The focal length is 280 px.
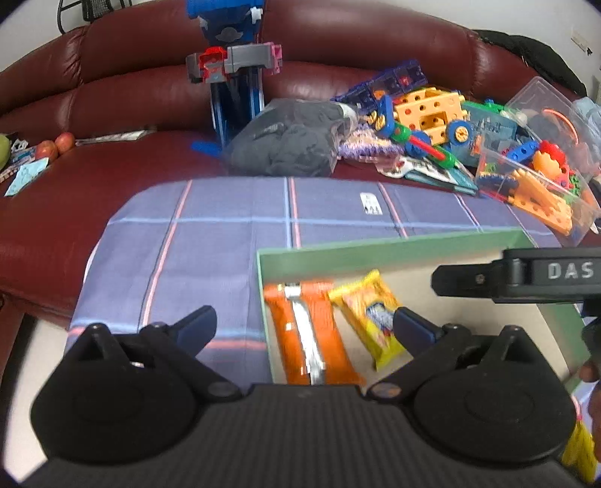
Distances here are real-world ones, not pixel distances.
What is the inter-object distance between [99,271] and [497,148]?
41.27 inches

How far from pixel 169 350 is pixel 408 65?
811 mm

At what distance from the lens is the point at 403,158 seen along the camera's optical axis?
588 millimetres

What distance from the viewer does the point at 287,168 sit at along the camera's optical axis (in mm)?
443

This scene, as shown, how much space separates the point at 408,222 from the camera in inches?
15.35

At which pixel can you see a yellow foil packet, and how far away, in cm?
[369, 318], 24.3 cm

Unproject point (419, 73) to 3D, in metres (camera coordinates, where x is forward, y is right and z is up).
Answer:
(0.624, 0.322, 0.460)

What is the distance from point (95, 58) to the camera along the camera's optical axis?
0.641 meters

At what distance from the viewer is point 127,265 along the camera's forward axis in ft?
0.939

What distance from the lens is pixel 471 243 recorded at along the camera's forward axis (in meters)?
0.311

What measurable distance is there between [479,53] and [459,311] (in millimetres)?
895

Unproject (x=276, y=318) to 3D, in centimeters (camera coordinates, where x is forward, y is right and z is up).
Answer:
(24.1, -2.3, -7.0)

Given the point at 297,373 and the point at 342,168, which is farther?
the point at 342,168

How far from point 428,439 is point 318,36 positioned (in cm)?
88.7

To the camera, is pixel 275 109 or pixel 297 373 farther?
pixel 275 109

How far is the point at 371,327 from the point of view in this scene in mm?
237

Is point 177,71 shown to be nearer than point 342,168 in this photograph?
No

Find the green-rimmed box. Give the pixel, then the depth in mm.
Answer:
[375, 249], 276 mm

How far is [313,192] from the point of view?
41.5 centimetres
